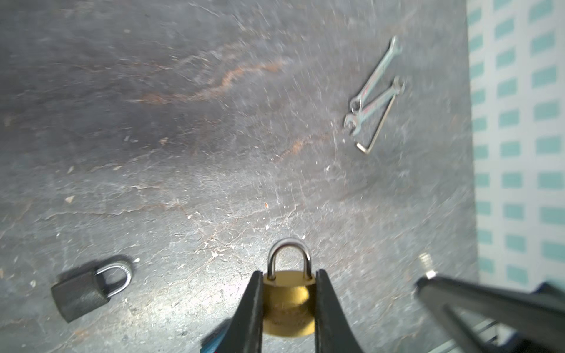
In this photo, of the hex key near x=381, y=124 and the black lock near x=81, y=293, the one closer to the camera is the black lock.
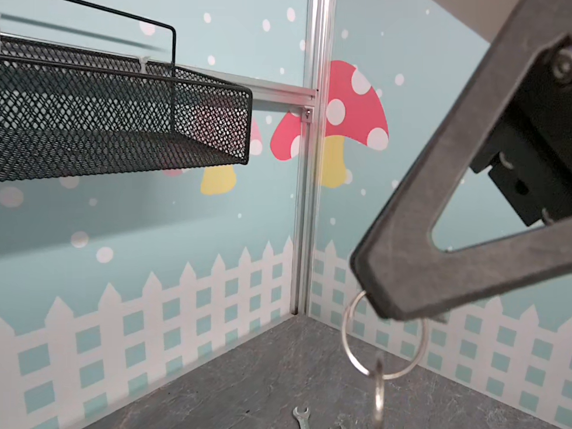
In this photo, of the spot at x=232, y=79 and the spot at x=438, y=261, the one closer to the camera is the spot at x=438, y=261.
